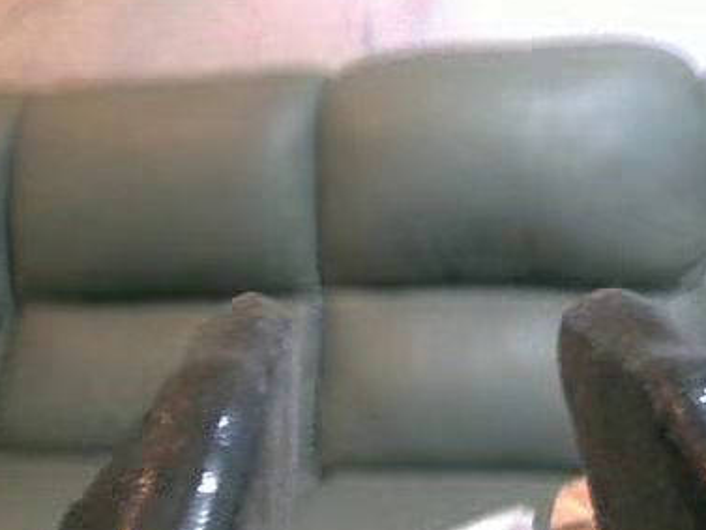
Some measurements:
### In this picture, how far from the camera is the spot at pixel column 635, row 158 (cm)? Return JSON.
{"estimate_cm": 92.3}

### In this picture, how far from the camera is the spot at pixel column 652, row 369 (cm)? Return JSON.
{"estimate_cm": 7.2}

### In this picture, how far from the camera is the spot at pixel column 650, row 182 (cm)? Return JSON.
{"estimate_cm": 92.2}

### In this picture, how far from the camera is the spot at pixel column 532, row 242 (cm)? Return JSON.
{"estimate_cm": 94.4}

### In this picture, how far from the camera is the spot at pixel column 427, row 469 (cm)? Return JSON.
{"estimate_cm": 92.5}

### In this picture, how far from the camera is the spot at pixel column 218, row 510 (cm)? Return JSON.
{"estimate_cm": 6.0}

